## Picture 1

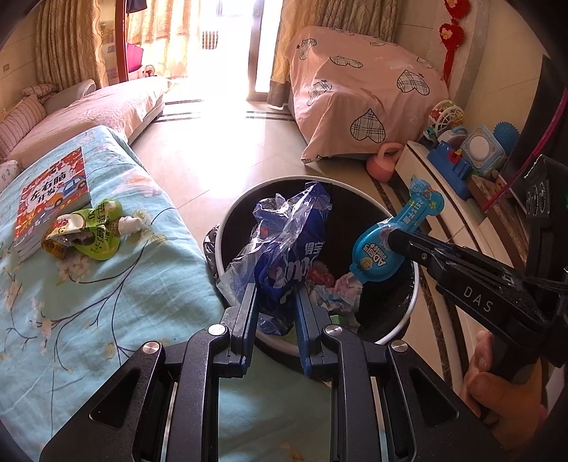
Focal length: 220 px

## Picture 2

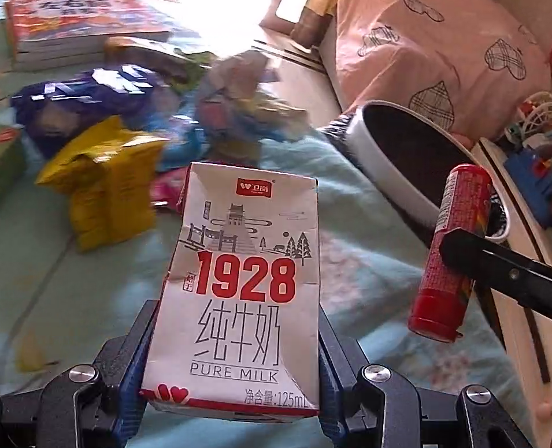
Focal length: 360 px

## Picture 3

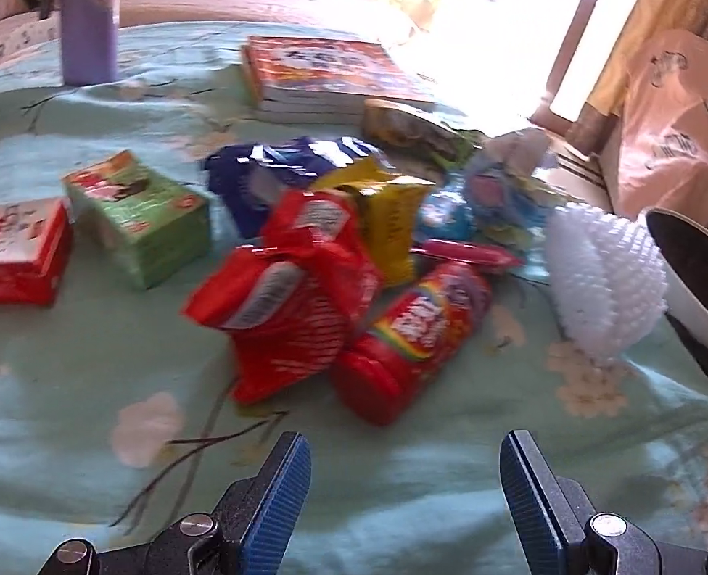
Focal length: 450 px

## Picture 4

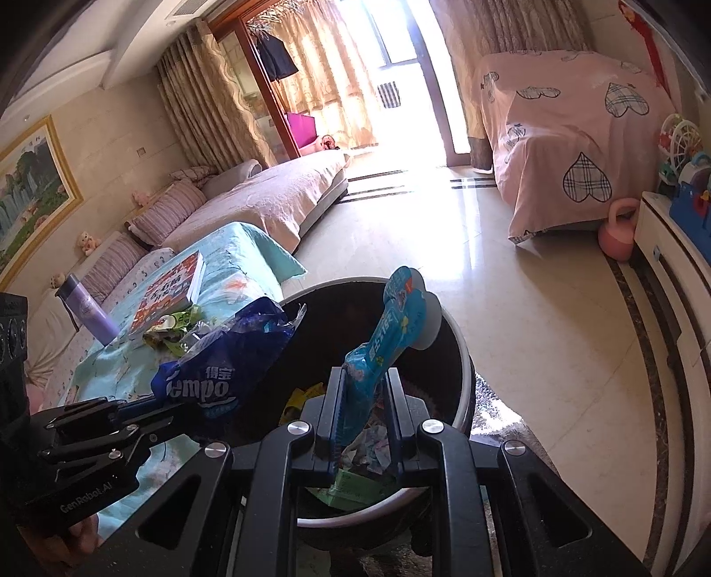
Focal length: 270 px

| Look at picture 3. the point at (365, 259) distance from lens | 7.0 inches |
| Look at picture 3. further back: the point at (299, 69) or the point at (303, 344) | The point at (299, 69) |
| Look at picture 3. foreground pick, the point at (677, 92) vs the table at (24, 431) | The table at (24, 431) |
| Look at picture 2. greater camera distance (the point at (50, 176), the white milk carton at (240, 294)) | The point at (50, 176) |
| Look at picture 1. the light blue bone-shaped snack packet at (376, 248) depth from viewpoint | 6.8 inches |
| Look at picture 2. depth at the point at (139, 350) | 3.3 inches |
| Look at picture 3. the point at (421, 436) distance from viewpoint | 6.8 inches |
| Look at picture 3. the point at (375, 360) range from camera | 6.6 inches |
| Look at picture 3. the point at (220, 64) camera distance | 17.5 inches |
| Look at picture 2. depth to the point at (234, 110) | 8.7 inches |
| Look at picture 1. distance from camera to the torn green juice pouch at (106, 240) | 7.6 inches |
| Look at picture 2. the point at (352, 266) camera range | 9.1 inches |
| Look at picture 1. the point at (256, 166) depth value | 46.2 inches |
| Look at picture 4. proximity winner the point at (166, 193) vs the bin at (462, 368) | The bin at (462, 368) |
